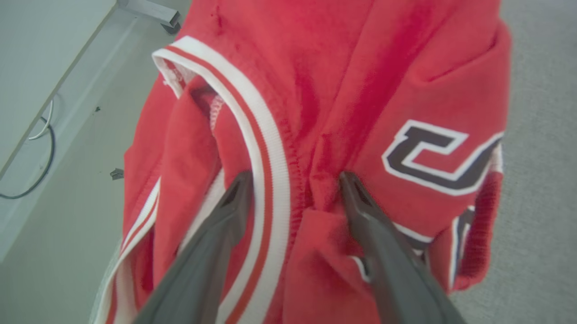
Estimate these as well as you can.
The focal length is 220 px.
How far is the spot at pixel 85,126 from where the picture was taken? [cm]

Maybe 54.7 centimetres.

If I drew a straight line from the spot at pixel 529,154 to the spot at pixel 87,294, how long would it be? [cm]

I'd say 72.1 centimetres.

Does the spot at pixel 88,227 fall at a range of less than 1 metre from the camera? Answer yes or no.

Yes

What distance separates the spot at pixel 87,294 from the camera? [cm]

About 44.7 centimetres.

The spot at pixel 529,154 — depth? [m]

I'd say 0.121 metres.

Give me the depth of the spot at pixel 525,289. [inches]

The depth is 4.3 inches.

